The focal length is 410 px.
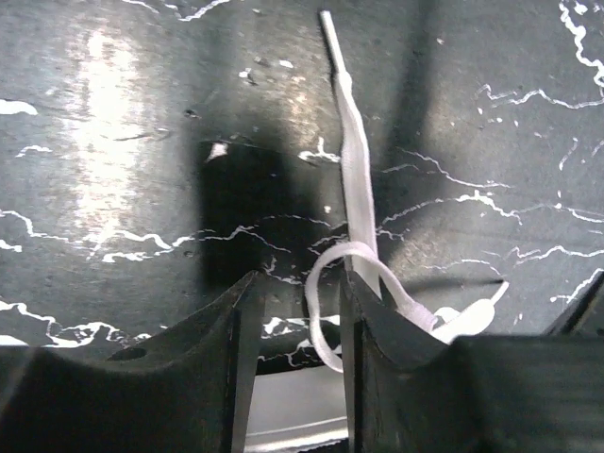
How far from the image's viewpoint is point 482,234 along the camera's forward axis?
0.165 meters

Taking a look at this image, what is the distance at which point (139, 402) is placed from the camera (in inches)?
2.06

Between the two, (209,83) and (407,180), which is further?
(407,180)

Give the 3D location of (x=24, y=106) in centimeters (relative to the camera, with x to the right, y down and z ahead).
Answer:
(-7.9, -3.4, 11.9)

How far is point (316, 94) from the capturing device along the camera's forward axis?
13.3cm

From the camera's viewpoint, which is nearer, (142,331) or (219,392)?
(219,392)

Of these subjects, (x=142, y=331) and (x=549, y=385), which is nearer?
(x=549, y=385)

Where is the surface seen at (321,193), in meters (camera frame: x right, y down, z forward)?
(0.007, -0.012, 0.145)

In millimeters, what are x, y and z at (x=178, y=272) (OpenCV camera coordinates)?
(-43, 16, 146)

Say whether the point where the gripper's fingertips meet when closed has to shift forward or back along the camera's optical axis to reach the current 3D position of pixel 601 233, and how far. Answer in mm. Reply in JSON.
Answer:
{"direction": "forward", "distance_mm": 28}

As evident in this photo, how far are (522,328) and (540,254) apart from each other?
39mm

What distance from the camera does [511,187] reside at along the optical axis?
15.9 cm

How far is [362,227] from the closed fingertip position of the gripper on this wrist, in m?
0.030

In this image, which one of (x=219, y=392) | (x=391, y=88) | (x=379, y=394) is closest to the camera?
(x=379, y=394)

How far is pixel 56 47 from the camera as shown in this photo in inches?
4.56

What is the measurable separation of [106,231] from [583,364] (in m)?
0.136

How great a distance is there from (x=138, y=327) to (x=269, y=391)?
0.053 meters

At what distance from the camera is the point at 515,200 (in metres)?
0.162

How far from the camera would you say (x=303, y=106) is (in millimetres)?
134

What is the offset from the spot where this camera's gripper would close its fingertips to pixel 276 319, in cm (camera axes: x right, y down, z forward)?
(-0.9, 1.7, 1.1)

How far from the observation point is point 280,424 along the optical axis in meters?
0.138

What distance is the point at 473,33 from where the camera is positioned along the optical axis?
135 mm

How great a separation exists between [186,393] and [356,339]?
52mm

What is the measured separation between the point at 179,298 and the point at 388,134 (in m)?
0.095

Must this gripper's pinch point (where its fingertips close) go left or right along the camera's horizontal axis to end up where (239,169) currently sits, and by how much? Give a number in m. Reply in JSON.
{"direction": "left", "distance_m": 0.020}

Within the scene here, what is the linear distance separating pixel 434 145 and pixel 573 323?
8.8cm

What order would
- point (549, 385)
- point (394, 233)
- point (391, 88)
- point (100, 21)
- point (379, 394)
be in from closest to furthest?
1. point (549, 385)
2. point (379, 394)
3. point (100, 21)
4. point (391, 88)
5. point (394, 233)
